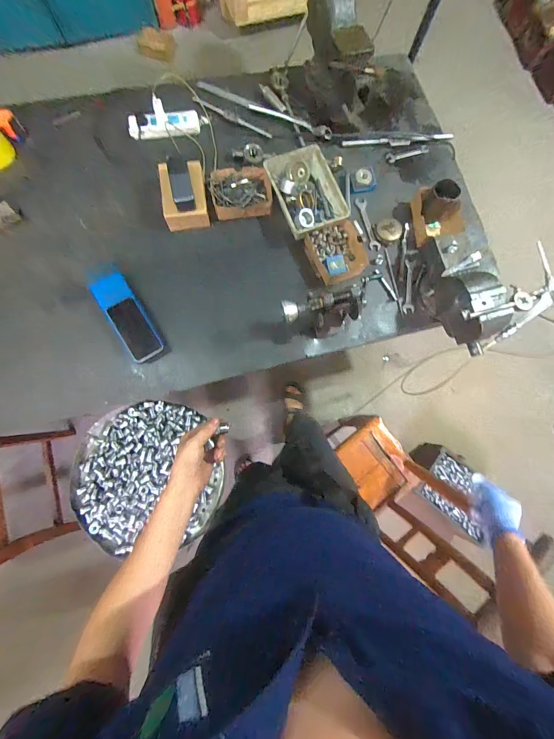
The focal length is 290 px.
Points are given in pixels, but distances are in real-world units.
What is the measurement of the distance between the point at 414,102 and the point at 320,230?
65.9 cm

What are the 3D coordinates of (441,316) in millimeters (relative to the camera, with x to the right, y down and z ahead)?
(487, -155, 848)

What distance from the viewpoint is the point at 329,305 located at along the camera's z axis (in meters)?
0.67

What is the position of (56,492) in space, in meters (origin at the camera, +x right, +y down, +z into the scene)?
(-0.883, 0.492, 1.154)

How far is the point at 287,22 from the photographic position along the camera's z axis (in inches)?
70.35

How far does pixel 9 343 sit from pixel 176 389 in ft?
1.94

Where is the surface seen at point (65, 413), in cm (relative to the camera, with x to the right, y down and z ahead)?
(-85.9, 17.8, 116.5)

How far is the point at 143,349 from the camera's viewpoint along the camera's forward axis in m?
0.78

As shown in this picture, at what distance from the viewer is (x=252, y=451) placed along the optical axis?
135.4 centimetres

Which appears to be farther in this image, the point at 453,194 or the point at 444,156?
the point at 444,156

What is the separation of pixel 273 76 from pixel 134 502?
1347 mm

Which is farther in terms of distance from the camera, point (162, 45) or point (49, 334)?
point (162, 45)

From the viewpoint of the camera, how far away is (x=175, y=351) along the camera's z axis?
791 millimetres

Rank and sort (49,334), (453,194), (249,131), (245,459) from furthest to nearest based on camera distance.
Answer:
(245,459) → (49,334) → (249,131) → (453,194)

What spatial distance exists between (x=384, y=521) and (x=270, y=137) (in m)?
1.29

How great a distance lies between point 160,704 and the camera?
0.18 m

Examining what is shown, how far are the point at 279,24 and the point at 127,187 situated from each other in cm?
183.5

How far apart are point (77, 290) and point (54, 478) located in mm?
738

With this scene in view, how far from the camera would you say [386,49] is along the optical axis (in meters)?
1.19

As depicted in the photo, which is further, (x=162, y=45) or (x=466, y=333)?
(x=162, y=45)

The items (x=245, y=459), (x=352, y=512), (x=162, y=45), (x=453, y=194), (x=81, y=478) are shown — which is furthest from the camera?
(x=162, y=45)

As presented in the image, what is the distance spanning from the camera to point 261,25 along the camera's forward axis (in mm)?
1727

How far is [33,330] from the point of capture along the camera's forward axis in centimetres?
94.9
